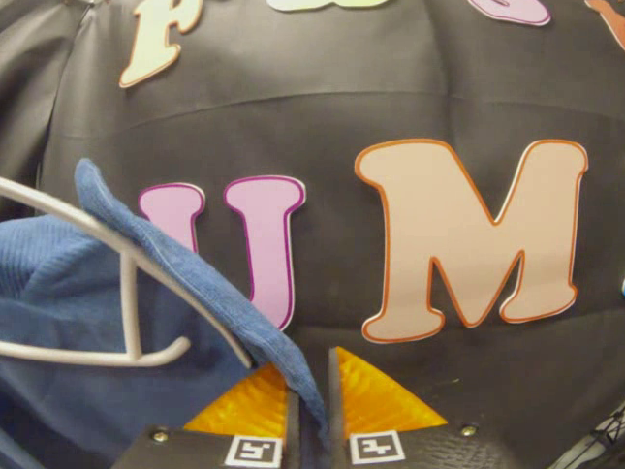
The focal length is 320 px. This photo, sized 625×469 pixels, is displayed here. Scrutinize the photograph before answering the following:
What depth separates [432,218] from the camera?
34.9cm

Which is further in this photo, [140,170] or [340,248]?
[140,170]

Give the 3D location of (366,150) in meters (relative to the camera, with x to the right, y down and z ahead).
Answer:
(0.065, -0.112, 0.349)

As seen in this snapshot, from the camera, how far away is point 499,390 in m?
0.358

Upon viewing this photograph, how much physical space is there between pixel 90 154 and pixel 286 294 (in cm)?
49.6

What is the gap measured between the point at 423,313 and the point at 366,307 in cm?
7.5

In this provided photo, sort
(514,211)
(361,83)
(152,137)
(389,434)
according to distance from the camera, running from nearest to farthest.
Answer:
(389,434), (514,211), (361,83), (152,137)

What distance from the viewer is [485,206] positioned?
1.119ft

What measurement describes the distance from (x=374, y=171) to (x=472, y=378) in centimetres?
36.6

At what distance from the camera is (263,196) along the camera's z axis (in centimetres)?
40.5

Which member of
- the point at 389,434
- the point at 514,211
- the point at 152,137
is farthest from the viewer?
the point at 152,137

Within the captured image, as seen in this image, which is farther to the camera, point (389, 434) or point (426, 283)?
point (426, 283)

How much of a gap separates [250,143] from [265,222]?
12.9cm

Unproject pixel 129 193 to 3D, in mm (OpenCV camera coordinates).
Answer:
(-318, -78, 464)

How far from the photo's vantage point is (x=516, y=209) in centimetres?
33.5

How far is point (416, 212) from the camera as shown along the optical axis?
0.351m

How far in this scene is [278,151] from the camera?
15.85 inches

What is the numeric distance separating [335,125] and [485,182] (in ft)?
0.705

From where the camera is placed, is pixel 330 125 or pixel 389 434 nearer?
pixel 389 434

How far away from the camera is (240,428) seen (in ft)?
0.247

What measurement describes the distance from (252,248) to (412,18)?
0.498m

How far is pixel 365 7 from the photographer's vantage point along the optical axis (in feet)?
1.278

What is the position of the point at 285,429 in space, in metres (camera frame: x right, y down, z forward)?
(-0.008, 0.067, 0.076)
